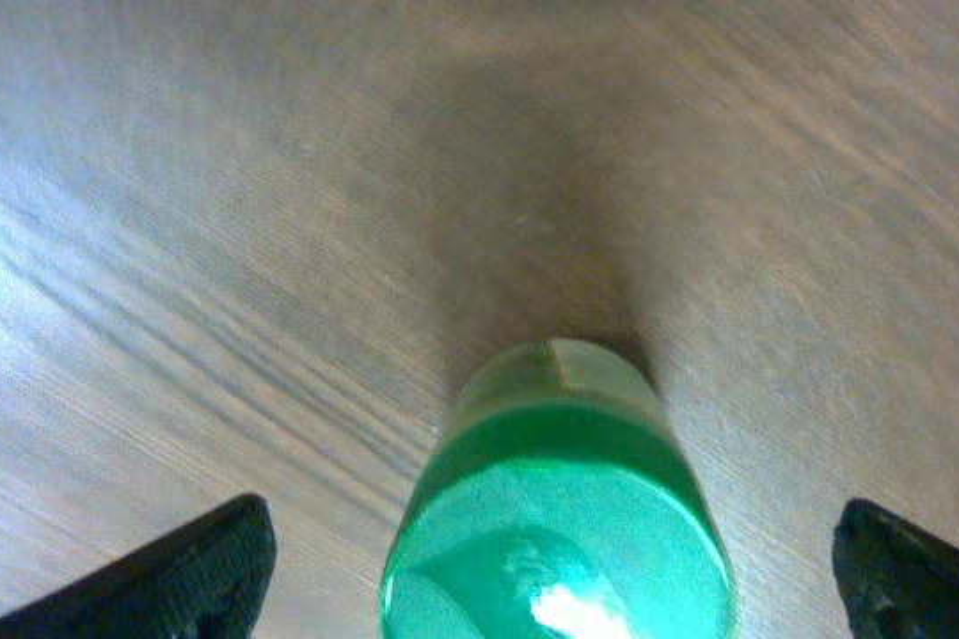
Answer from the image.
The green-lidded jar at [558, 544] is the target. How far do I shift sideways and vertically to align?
right: 2mm and down: 8mm
